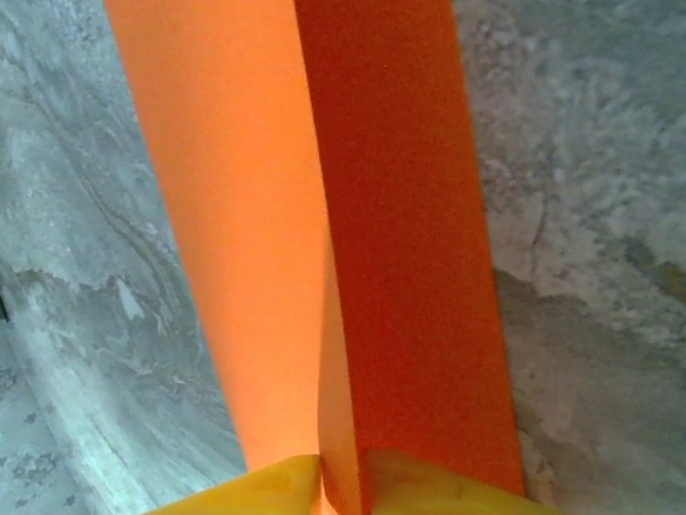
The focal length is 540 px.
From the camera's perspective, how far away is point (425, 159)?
2.72 inches

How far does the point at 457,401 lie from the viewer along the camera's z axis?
0.257ft

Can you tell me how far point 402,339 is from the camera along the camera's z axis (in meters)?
0.08

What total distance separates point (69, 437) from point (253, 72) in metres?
0.54

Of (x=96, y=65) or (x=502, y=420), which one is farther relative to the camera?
(x=96, y=65)

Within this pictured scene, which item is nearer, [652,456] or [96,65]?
[652,456]

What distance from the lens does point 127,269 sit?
0.642ft

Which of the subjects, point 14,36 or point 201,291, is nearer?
point 201,291

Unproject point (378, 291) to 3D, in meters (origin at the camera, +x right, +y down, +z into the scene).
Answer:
(0.005, 0.005, 0.076)

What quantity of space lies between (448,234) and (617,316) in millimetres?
23

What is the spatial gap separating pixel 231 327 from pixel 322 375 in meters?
0.04

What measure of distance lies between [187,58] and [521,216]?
0.249 ft

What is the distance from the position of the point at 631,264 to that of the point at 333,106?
0.134ft

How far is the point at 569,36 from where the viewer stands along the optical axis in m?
0.06

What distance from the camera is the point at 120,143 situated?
15.8 cm

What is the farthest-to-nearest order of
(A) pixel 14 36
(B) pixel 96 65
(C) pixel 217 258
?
(A) pixel 14 36, (B) pixel 96 65, (C) pixel 217 258

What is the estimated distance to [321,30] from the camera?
0.225 feet

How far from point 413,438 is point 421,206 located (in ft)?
0.12

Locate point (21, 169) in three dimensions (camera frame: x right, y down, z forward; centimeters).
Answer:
(-16.0, -4.4, 26.4)

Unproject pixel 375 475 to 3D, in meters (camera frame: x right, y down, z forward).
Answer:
(0.005, 0.032, 0.078)

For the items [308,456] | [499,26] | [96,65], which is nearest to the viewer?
[499,26]

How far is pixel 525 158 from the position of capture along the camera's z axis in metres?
0.07

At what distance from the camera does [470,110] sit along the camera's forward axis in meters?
0.07
